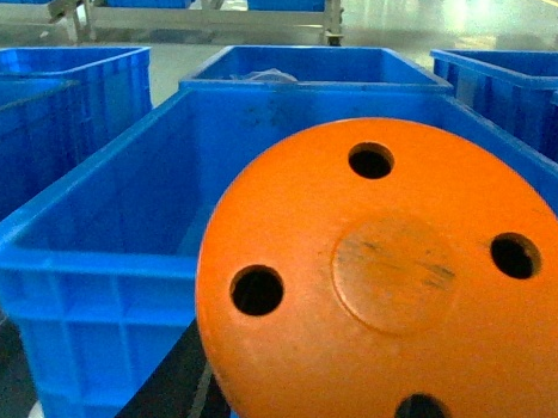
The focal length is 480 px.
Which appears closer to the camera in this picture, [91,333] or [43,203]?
[91,333]

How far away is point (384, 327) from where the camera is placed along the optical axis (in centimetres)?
6.8

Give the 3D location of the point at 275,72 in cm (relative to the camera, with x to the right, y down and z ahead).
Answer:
(-0.6, -23.6, 81.5)

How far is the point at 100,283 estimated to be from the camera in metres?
0.200

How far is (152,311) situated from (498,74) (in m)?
0.651

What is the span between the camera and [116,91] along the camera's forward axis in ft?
2.763

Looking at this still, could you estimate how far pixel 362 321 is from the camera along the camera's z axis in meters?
0.068

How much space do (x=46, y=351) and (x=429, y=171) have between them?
0.707 feet

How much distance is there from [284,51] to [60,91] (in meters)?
0.546

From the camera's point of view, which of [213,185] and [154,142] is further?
[213,185]

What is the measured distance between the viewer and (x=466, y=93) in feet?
2.738

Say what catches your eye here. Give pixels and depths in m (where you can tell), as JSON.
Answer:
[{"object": "big blue plastic crate", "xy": [81, 253]}, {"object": "four-holed plastic cap", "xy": [393, 295], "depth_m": 0.068}]

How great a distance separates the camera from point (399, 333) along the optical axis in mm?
68

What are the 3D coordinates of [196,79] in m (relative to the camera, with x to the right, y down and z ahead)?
(-0.111, -0.175, 0.640)

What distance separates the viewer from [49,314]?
0.208m

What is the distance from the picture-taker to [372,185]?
0.070 meters

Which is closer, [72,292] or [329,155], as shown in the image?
[329,155]

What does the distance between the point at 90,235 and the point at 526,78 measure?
0.567m
